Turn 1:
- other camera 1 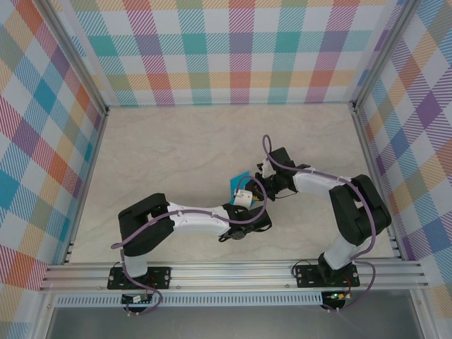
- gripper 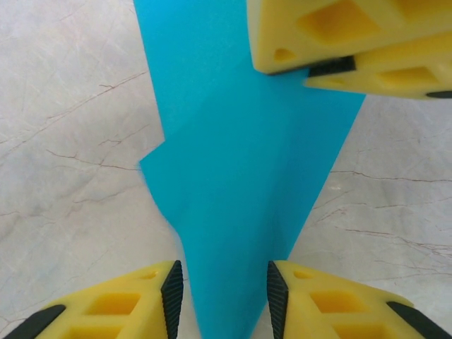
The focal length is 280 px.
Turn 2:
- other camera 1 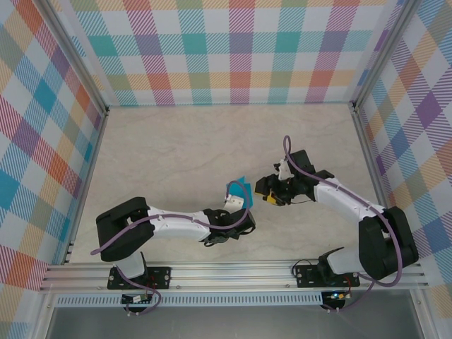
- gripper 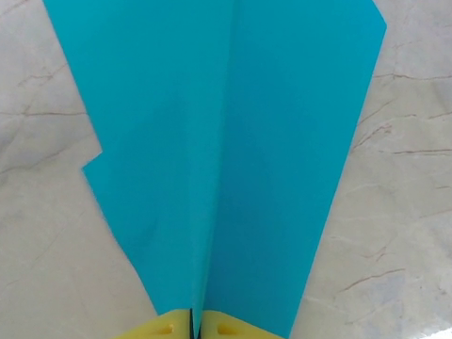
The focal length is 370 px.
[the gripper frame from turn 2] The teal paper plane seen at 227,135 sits 113 millimetres from the camera.
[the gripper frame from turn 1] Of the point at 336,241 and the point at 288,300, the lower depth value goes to the point at 288,300.
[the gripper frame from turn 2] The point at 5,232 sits 106 millimetres from the camera.
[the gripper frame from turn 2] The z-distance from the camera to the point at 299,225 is 109 millimetres.
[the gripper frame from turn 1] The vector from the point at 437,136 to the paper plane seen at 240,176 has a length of 83 millimetres.
